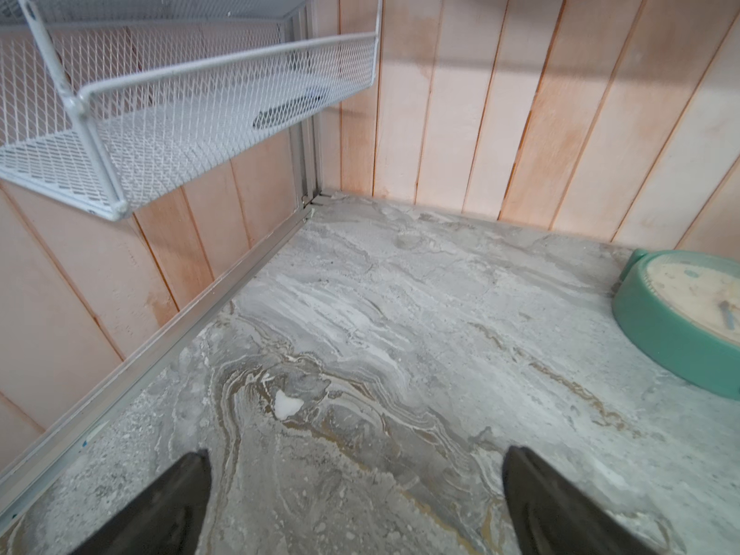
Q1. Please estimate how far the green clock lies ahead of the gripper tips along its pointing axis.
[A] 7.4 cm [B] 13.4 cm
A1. B

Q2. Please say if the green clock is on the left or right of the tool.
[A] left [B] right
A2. B

